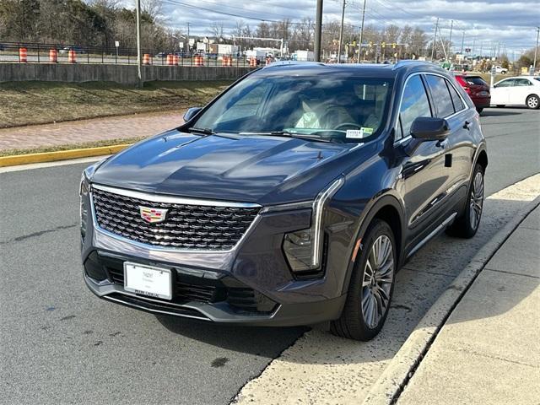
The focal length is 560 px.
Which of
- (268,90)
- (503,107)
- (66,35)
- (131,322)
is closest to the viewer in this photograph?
(131,322)

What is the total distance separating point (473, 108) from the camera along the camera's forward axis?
6.29m

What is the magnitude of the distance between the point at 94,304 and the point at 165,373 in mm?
1170

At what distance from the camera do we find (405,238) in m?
4.11

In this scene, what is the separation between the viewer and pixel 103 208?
3434 mm

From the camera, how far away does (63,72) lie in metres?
26.6

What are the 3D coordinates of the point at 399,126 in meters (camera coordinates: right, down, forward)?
(0.97, -0.57, 4.21)

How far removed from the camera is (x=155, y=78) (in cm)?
3303

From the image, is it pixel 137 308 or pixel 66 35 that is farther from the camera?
pixel 66 35

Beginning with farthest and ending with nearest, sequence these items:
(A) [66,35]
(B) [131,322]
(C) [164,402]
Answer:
(A) [66,35] > (B) [131,322] > (C) [164,402]

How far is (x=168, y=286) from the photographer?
3113 millimetres

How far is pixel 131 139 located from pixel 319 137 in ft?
33.3

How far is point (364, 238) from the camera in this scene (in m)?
3.45

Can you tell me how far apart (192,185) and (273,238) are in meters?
0.55

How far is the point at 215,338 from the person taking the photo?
12.2ft

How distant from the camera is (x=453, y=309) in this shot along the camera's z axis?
13.3ft

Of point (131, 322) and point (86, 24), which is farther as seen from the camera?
point (86, 24)

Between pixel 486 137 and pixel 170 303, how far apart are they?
15.4 metres

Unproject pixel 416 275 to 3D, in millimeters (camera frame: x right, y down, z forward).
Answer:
(1322, 659, 5094)

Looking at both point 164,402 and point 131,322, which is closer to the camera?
point 164,402

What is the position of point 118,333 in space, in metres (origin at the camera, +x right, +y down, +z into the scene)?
(-1.00, 0.87, 3.73)

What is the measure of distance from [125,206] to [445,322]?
2245 millimetres

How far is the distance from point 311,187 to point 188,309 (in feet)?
3.17
